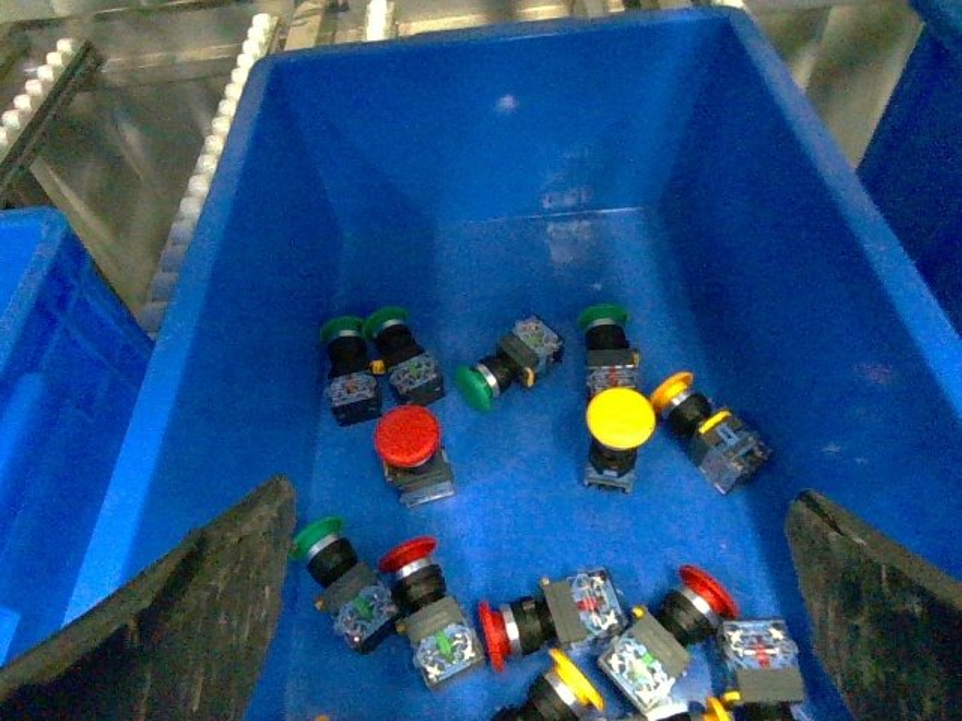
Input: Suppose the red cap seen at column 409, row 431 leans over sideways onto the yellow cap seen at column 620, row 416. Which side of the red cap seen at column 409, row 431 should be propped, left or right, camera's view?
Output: right
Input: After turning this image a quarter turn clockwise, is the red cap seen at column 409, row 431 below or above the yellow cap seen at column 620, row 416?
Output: above
